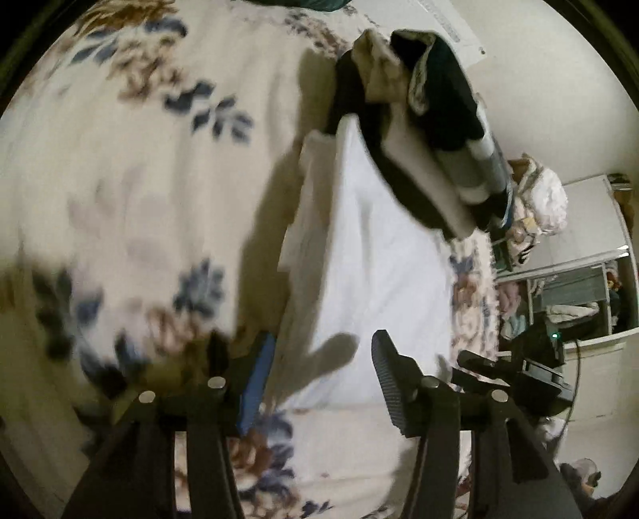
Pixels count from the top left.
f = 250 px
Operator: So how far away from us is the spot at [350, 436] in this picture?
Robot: approx. 17.5 cm
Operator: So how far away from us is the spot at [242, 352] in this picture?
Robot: approx. 14.0 cm
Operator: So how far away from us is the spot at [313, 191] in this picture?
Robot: approx. 17.0 cm
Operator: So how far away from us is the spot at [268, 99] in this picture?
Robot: approx. 18.8 cm
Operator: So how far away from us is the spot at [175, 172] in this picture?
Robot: approx. 12.8 cm
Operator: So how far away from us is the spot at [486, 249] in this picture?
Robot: approx. 58.2 cm
